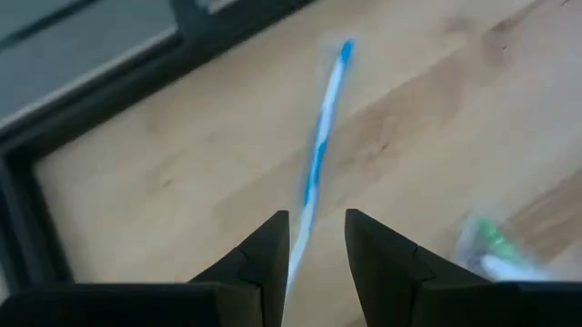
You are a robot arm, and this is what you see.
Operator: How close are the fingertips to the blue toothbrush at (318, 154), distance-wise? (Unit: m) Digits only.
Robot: 0.083
